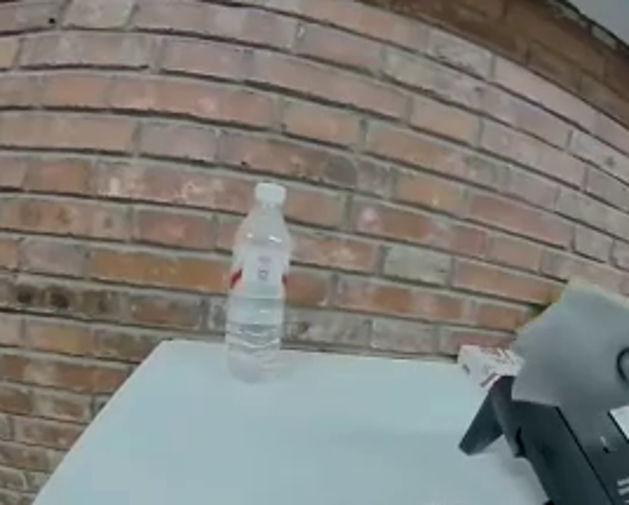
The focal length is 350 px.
Input: Guess how far pixel (472, 402) is from the lens. In millimeters, please.
Output: 410 millimeters.
Input: Estimate depth: the point @ (583, 341). In millimeters, please.
Output: 180 millimeters.
Input: The point @ (602, 473) — depth, in millimeters?
Output: 169 millimeters.
Input: How far is it from the point @ (583, 341) over to pixel (306, 459), in millimeters?
Output: 246 millimeters.
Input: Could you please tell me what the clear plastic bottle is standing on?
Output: The bottle is standing on a white table-like surface.
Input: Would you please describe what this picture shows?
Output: A clear plastic bottle with a white cap stands on a white surface in front of a brick wall, with part of a dark gripper and a small red and white item at the right.
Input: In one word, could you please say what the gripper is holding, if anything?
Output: Nothing
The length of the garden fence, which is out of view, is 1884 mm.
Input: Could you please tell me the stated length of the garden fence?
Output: 1884 mm
